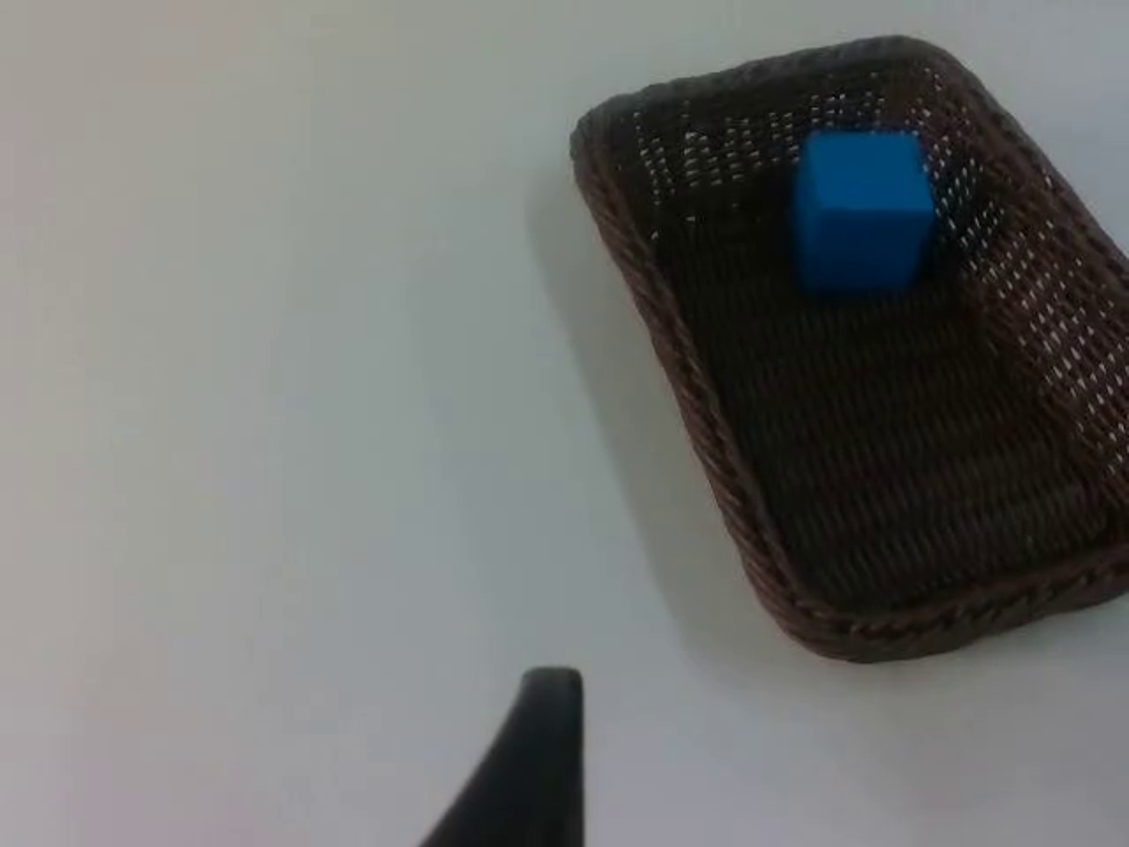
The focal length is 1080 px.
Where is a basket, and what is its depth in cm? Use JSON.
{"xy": [914, 454], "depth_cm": 45.7}
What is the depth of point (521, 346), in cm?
50.5
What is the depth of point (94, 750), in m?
0.40
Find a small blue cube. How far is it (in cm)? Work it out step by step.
Location: (865, 202)
Opposite edges: (864, 133), (864, 290)
Size in the image = 290 - 133 = 157 px
Physical size ≈ 6.9 cm
Distance = focal length * physical size / size in the image = 1080 * 6.9 / 157 = 47.5 cm
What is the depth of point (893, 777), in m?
0.39
